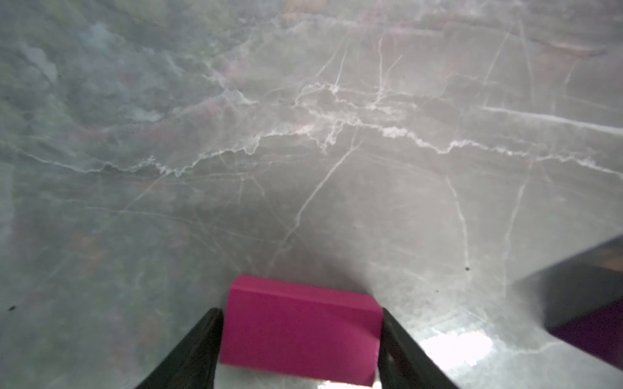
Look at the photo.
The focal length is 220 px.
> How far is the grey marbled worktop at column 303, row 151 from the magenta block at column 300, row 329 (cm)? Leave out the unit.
7.0
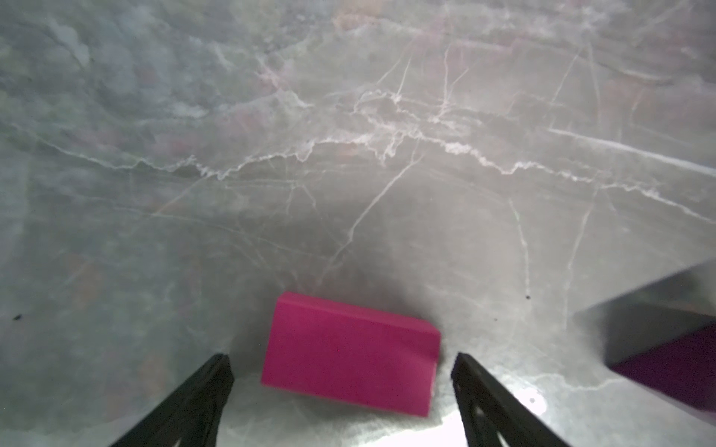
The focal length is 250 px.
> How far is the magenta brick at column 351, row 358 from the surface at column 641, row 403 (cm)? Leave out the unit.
12.6
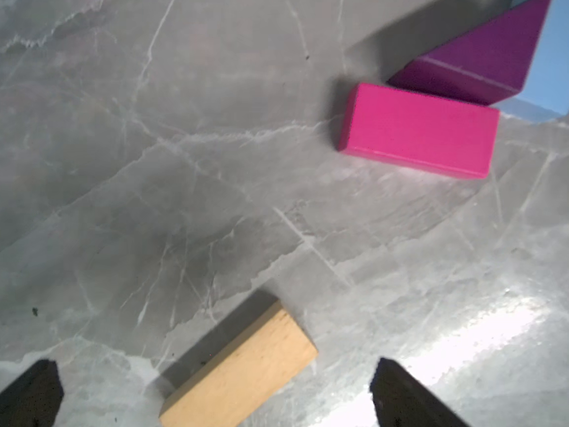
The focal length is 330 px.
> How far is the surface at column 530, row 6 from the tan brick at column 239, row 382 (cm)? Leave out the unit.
19.3
